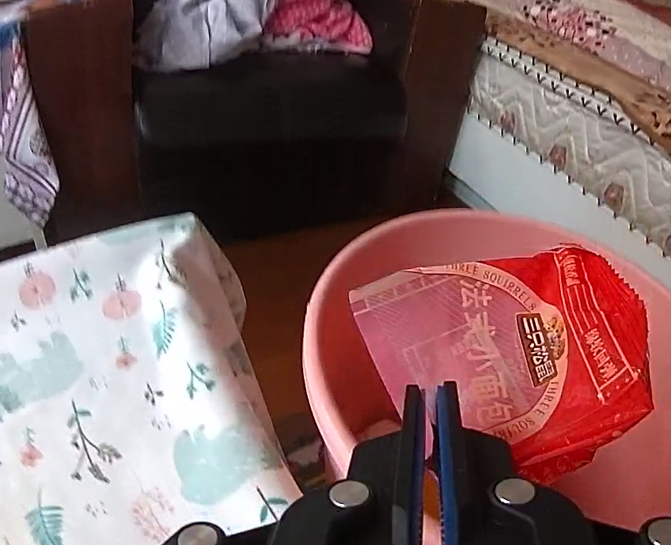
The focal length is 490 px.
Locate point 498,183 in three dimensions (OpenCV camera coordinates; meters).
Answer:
(0.377, -0.213, 1.089)

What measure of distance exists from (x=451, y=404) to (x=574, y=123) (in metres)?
0.911

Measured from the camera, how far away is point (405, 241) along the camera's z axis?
10.55 inches

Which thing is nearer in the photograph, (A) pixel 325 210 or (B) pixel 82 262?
(B) pixel 82 262

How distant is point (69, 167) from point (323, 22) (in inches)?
24.91

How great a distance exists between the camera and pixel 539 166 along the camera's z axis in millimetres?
959

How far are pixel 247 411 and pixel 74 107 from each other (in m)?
0.728

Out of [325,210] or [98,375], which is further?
[325,210]

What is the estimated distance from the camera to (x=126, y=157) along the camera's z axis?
0.806 meters

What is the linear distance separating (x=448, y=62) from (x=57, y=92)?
2.609ft

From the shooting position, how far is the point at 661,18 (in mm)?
1293

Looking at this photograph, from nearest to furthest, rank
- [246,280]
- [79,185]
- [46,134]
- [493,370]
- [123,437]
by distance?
[493,370]
[123,437]
[46,134]
[79,185]
[246,280]

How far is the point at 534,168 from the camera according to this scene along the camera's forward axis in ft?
3.181

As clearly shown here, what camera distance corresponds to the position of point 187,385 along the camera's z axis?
21.3 cm

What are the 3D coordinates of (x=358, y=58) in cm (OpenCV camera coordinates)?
(3.8, -49.0, 104.6)

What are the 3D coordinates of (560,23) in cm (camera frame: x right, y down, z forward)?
(53.3, -63.3, 100.9)

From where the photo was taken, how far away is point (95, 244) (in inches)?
10.54

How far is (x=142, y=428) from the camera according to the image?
0.199 metres

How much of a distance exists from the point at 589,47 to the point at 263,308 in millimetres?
944

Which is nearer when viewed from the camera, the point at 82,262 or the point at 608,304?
the point at 608,304

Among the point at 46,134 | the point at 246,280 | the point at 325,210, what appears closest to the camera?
the point at 46,134

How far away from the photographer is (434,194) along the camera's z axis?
4.037 ft

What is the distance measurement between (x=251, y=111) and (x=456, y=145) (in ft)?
1.844
